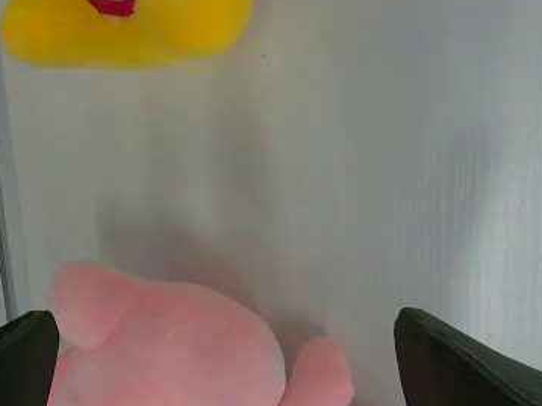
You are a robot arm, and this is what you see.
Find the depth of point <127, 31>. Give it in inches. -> 8.5 in
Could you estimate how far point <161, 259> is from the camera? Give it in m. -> 0.291 m
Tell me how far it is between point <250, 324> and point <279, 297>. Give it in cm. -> 4.8 cm
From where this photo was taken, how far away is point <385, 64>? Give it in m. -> 0.257 m
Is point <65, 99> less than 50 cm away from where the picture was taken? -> Yes
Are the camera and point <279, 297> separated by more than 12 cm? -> Yes
